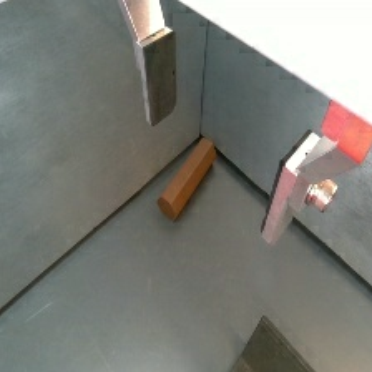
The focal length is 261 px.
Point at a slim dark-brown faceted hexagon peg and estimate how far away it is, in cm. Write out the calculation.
Position in the image: (190, 178)
Edges: (178, 172), (199, 185)
Apparent span = √((199 - 178)² + (185 - 172)²) = 25 px
Physical span ≈ 3.2 cm
Depth = focal length × physical span / apparent span = 261 × 3.2 / 25 = 33.4 cm
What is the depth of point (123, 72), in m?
0.339
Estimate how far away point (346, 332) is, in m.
0.278
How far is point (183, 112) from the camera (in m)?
0.388
